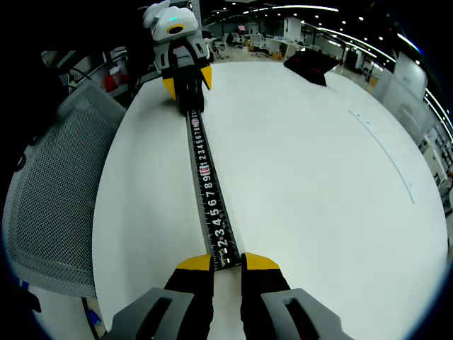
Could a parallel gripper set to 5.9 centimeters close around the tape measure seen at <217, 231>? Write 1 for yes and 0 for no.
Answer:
1
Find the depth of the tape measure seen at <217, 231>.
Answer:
approximately 12.9 centimeters
